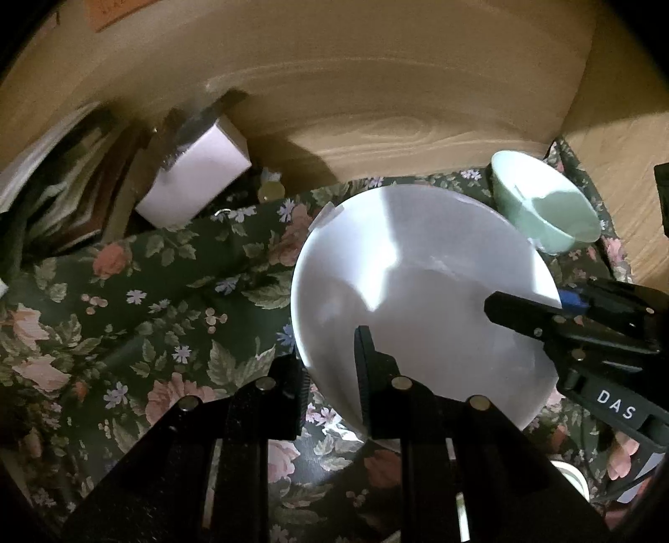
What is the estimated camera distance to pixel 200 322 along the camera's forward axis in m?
0.16

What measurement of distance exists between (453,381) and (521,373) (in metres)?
0.04

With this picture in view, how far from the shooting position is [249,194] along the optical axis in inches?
6.02

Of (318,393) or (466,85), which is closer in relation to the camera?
(318,393)

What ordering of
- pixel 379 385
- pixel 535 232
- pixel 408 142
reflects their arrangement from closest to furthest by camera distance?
pixel 379 385, pixel 535 232, pixel 408 142

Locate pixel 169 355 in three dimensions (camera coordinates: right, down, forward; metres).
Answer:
(-0.116, 0.060, 0.145)

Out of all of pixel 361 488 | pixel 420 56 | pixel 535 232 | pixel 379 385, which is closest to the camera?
pixel 379 385

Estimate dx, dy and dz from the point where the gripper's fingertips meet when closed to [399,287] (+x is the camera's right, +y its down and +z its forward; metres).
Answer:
(0.041, -0.023, 0.027)

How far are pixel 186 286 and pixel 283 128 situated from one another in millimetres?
143

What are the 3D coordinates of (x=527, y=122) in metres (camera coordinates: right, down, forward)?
(0.248, -0.190, 0.219)

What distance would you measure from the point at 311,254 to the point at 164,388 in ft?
0.45

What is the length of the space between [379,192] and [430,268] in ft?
0.20

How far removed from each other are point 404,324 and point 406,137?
0.18m

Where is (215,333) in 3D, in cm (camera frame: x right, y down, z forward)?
(-8.0, 4.3, 15.5)

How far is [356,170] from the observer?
0.785ft

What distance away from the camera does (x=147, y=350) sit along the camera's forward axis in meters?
0.14

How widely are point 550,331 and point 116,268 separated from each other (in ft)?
0.69

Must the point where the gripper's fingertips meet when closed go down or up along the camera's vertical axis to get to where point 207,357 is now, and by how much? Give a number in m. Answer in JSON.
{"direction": "down", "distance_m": 0.023}

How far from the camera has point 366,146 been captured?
0.723ft

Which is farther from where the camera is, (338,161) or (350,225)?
(338,161)

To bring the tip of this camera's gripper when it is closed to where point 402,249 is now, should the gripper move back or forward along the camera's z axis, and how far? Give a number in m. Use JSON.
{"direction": "forward", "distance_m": 0.029}

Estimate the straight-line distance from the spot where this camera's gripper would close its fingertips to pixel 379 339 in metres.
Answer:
0.03

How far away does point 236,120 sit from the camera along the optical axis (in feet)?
0.54

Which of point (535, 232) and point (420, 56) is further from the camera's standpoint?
point (535, 232)

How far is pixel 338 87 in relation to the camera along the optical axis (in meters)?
0.16

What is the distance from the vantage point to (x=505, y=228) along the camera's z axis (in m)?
0.14

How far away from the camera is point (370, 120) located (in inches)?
7.75
